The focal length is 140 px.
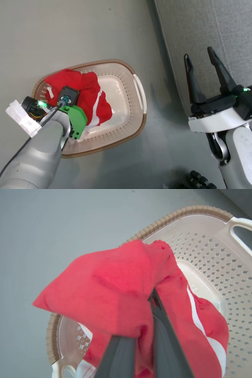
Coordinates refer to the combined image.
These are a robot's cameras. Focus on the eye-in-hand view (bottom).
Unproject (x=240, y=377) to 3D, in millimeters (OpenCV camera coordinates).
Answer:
(156, 130, 171)

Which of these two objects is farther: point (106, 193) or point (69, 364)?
point (106, 193)

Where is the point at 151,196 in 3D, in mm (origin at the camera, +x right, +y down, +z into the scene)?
(73, -248, 383)

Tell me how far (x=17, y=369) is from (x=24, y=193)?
0.49m

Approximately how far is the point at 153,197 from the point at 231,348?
1.329ft

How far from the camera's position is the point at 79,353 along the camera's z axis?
7.34 inches

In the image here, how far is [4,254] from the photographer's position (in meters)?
0.40

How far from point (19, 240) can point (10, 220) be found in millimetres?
81

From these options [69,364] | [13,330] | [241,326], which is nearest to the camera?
[69,364]

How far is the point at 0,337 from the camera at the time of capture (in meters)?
0.35

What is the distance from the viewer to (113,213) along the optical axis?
38.5cm

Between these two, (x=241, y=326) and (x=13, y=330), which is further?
(x=13, y=330)

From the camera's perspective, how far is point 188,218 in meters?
0.19

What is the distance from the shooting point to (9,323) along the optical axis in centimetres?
35.7

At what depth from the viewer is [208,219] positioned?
0.19 metres

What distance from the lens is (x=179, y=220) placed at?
0.628 ft

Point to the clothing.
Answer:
(117, 297)

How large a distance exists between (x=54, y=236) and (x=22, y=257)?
0.10m
